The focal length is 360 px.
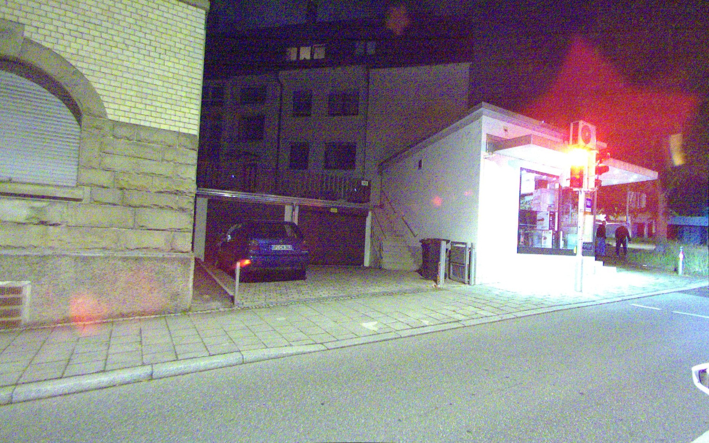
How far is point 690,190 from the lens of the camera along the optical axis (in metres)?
35.8

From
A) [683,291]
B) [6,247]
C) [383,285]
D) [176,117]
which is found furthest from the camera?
[683,291]

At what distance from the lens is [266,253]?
26.0ft

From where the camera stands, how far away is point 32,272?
4633 mm

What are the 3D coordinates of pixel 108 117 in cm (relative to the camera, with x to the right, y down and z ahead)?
(-350, -144, 510)

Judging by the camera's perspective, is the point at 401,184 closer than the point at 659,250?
Yes

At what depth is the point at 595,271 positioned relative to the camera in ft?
36.5

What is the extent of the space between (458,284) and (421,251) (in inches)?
71.9

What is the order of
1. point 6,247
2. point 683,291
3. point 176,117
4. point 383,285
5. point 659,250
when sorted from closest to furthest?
point 6,247
point 176,117
point 383,285
point 683,291
point 659,250

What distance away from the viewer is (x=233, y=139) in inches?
770

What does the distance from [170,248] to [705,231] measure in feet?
202

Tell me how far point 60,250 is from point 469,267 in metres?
7.82

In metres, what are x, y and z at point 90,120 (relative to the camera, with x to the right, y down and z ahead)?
(-3.64, -1.36, 4.96)

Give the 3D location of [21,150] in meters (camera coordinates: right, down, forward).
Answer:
(-4.42, -0.93, 4.79)

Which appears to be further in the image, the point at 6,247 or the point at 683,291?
the point at 683,291

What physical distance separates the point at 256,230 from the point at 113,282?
3271 millimetres

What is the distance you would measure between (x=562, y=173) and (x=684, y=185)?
3704 centimetres

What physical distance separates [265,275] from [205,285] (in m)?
1.83

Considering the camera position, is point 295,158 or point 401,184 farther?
point 295,158

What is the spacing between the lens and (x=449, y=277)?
9487mm

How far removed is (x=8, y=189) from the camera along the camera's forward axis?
4.54 metres

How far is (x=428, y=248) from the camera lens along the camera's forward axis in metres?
9.83

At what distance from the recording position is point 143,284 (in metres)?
5.24
